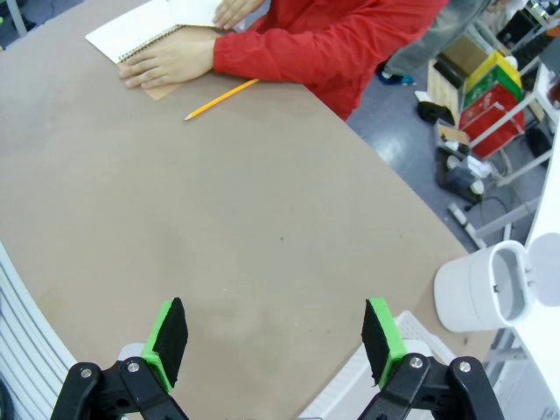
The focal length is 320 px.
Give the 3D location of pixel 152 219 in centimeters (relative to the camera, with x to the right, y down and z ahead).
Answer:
(-18.5, 0.2, 43.4)

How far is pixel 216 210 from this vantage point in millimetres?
461

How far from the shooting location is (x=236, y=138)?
0.510 metres

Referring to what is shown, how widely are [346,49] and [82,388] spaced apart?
58.7 centimetres

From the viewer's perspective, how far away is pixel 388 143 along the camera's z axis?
5.762ft

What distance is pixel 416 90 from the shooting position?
6.563ft

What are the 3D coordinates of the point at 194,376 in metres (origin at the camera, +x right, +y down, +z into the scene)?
(-0.115, 0.212, 0.377)

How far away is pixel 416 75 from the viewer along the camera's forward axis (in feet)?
6.785

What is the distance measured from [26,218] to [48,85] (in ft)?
0.902

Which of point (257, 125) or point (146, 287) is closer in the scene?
point (146, 287)

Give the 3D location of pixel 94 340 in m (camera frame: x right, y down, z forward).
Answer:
(-0.253, 0.167, 0.358)

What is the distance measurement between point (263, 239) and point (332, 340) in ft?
0.592

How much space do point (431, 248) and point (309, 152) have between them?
280 millimetres

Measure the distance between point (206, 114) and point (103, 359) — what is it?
41.6cm

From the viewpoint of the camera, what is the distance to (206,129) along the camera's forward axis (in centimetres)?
50.2

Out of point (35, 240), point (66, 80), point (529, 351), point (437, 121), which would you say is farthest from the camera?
point (437, 121)

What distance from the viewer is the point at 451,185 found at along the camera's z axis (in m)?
1.740

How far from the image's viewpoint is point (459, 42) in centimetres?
206.0

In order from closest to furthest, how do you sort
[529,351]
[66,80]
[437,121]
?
[66,80] → [529,351] → [437,121]

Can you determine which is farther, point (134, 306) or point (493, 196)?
point (493, 196)

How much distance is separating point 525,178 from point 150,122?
2778 millimetres

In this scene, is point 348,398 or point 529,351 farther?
point 529,351

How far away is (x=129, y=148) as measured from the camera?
460 mm
